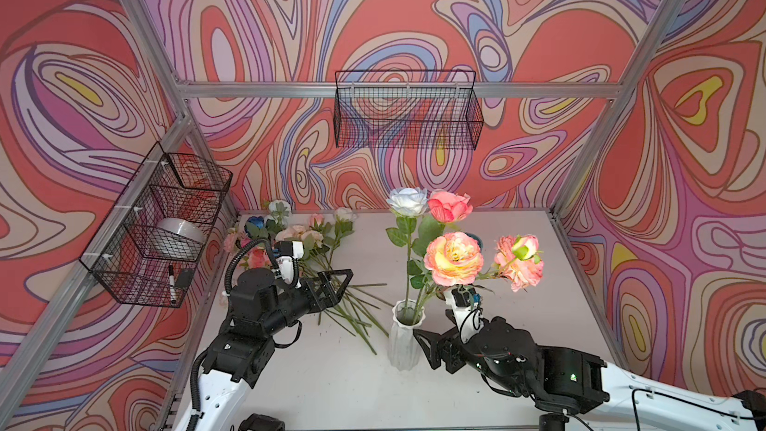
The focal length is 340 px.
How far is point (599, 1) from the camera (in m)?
0.798
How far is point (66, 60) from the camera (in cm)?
60.7
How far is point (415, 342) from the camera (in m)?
0.740
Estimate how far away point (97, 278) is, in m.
0.627
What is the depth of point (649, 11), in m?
0.808
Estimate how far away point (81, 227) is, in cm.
64.1
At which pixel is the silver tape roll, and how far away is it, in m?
(180, 228), 0.744 m
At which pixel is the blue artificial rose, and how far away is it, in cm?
(258, 221), 108.1 cm
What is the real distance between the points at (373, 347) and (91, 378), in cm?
59.5
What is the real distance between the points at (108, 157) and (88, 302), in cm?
29.7
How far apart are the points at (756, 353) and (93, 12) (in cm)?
141.3
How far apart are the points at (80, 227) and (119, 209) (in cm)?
8.3
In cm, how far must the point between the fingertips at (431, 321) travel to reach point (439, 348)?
9.7
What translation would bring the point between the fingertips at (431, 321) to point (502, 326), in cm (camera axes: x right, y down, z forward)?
7.3, -3.5, -18.4
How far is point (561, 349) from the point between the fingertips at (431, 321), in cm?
23.8
